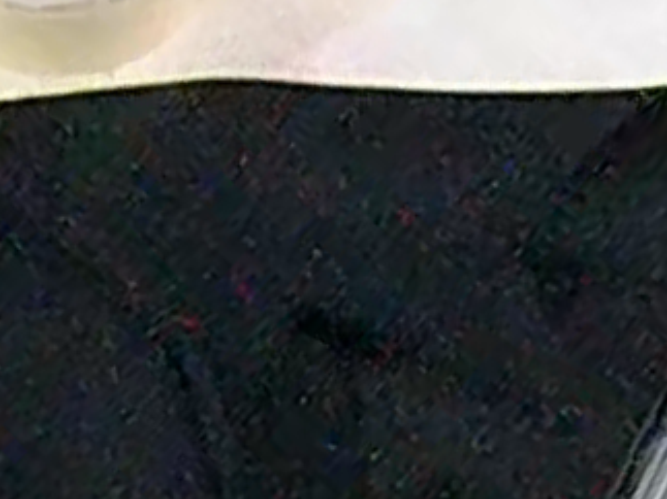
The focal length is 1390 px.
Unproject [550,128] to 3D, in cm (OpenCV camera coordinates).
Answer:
(6.7, -3.7, 43.7)

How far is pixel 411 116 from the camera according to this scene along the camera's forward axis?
1.462 ft

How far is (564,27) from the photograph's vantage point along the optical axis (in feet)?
1.58

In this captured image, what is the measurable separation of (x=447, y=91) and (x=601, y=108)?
0.05 metres

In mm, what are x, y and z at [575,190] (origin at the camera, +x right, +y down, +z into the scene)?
(72, -17, 419)

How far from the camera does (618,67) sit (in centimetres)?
46.6

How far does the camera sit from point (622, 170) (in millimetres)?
422

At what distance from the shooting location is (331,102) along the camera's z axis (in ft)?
1.48

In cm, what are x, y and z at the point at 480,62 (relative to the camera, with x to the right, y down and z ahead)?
(4.8, -6.2, 46.5)

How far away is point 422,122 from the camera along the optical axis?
0.44 m

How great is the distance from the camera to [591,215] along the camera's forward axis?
1.355ft

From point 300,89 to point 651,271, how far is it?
128mm

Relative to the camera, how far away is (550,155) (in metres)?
0.43

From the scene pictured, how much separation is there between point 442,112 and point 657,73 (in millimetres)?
76

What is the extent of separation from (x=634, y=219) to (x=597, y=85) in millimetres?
64

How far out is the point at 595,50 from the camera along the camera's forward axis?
1.549 feet
